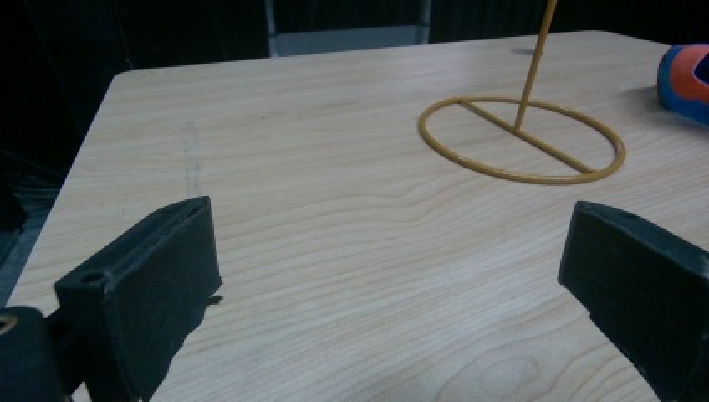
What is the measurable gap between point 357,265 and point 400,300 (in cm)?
2.9

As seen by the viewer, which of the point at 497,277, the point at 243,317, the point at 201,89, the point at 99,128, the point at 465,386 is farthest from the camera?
the point at 201,89

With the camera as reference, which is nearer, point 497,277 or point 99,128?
point 497,277

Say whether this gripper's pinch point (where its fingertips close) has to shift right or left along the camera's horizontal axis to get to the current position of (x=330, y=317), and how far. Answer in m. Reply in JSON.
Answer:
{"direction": "left", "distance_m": 0.020}

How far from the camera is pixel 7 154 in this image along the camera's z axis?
102.1 centimetres

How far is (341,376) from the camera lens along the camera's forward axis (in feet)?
0.441

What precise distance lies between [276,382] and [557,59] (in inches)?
21.93

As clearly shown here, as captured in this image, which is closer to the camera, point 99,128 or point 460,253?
point 460,253

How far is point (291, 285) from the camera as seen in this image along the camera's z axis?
0.556 feet

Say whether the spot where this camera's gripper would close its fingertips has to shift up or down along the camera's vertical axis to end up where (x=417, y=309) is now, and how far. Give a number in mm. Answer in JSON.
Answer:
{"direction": "down", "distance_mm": 40}

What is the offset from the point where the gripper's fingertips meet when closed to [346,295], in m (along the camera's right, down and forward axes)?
(-0.013, 0.035, 0.052)

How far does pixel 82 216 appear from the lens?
0.211 metres

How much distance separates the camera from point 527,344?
5.73 inches

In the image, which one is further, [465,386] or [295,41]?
[295,41]

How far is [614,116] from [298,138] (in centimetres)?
29.8

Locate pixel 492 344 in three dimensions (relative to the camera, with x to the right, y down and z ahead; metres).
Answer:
(0.055, 0.057, 0.146)

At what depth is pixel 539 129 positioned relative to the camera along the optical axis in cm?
31.4

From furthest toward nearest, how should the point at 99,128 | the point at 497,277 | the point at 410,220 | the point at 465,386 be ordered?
the point at 99,128, the point at 410,220, the point at 497,277, the point at 465,386

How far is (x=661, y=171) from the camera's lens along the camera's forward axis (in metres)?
0.258

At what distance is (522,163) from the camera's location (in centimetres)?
26.6

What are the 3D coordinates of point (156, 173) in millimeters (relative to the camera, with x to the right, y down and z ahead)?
(-138, -20, 252)

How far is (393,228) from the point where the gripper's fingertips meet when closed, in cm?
9.2

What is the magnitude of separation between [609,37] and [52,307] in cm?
80.9

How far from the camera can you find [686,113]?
33.3cm

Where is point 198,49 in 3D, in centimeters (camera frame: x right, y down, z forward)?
(-67.1, -65.1, 154.7)

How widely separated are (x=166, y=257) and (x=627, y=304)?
0.302 ft

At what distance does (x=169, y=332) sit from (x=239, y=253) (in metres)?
0.120
